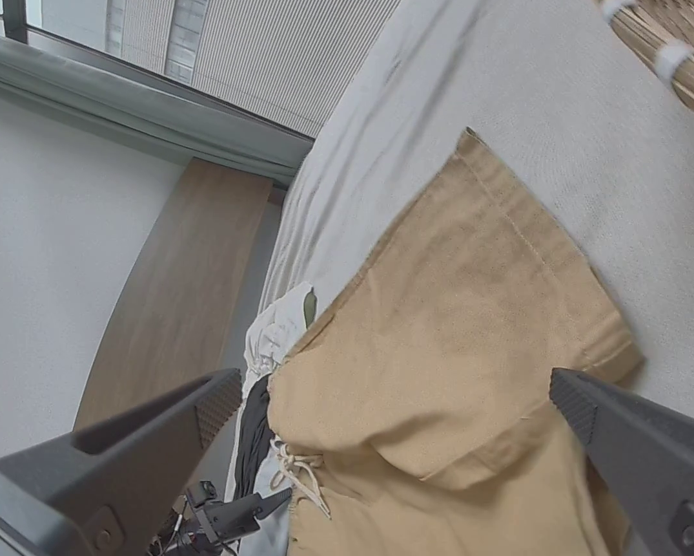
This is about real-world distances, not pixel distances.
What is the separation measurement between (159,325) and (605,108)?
1.237 meters

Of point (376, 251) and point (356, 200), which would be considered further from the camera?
point (356, 200)

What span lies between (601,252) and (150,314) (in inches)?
48.46

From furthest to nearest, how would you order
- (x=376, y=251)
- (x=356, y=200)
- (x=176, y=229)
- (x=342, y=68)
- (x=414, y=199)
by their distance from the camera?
(x=176, y=229), (x=342, y=68), (x=356, y=200), (x=376, y=251), (x=414, y=199)

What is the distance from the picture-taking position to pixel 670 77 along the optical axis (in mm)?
45

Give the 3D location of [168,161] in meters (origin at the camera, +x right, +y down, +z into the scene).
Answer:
(-0.848, -0.500, 1.418)

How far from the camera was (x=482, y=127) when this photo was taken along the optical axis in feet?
0.802

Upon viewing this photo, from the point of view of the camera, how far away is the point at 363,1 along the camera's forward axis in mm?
844

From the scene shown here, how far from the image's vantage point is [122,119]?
46.12 inches

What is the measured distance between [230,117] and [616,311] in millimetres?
1421

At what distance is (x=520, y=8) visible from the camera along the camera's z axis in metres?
0.216

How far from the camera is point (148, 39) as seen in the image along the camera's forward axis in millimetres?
1027

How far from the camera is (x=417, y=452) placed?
0.185 metres

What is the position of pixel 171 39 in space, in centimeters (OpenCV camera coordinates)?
(-72.0, -87.2, 102.2)

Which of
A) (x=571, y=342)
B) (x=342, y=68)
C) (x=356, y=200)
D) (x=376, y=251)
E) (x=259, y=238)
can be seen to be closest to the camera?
(x=571, y=342)

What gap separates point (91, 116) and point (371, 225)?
1503mm

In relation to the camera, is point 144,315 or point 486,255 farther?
point 144,315

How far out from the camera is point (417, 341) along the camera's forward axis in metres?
0.257

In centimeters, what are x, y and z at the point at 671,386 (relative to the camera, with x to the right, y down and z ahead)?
(11.8, 4.8, 9.1)

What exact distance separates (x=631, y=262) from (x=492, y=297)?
0.290 feet

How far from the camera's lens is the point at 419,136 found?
0.359 meters

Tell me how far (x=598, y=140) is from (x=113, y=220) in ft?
4.977

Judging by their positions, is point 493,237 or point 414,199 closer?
point 493,237
